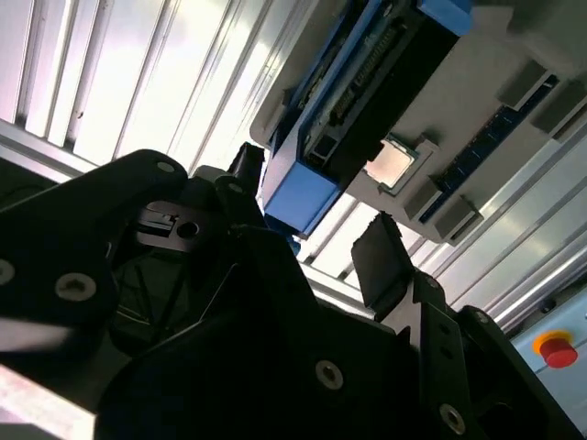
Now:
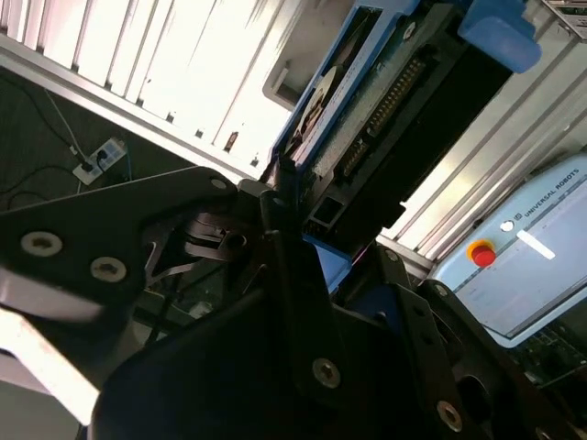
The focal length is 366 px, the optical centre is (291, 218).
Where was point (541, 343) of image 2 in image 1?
hidden
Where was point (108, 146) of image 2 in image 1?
hidden
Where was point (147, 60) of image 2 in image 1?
[72, 86]
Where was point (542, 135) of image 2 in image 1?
out of view
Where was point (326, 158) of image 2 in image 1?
moved
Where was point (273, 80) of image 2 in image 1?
[261, 115]
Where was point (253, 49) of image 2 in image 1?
[229, 70]
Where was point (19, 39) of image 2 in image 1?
out of view
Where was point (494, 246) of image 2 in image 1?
[574, 337]
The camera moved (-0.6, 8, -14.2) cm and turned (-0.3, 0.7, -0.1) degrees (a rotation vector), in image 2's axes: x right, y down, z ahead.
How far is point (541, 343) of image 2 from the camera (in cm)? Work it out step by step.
Match in image 1: hidden, so can't triangulate
Estimated depth ≈ 174.9 cm
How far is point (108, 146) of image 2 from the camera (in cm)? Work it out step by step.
Match in image 1: hidden, so can't triangulate
Estimated depth ≈ 132.8 cm
